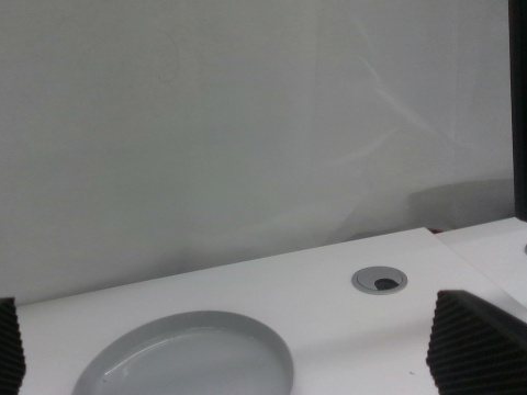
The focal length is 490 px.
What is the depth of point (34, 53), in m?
0.533
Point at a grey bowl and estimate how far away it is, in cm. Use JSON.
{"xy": [187, 351], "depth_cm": 47.1}
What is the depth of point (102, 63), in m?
0.546
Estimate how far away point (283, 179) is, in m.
0.628
